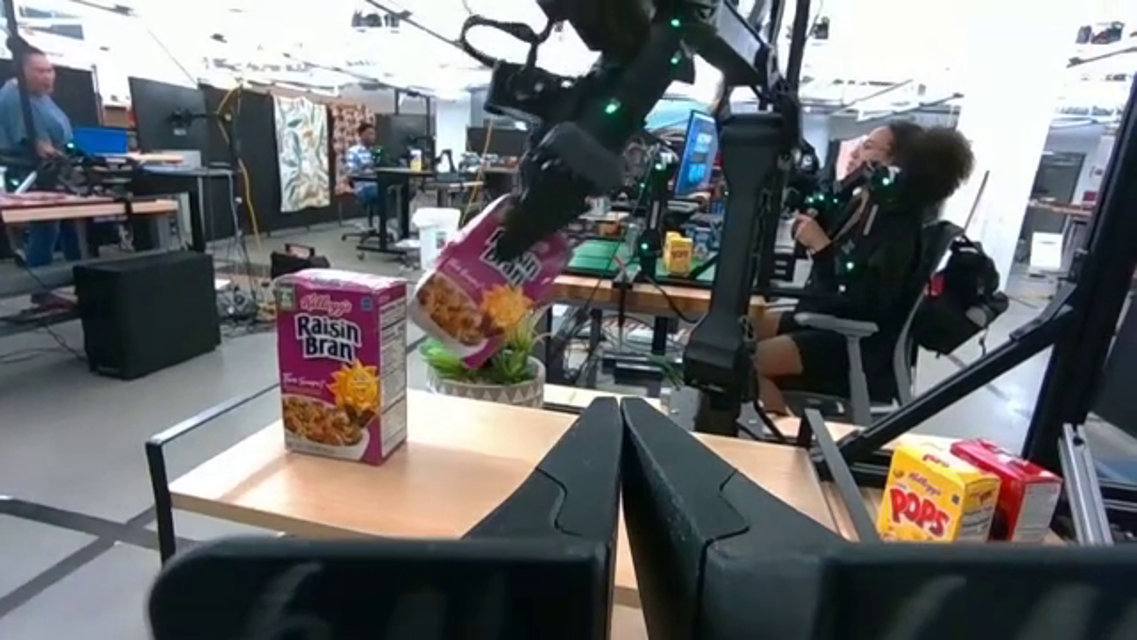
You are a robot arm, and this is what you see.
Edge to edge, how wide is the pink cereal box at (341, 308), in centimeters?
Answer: 8.2 centimeters
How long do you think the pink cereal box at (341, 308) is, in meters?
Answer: 0.126 meters
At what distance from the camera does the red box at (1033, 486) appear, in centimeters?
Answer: 49.0 centimeters
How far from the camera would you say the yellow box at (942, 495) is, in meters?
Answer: 0.491 meters
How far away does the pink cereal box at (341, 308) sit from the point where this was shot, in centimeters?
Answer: 36.5 centimeters
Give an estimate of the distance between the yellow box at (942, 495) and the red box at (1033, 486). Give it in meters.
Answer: 0.079 meters
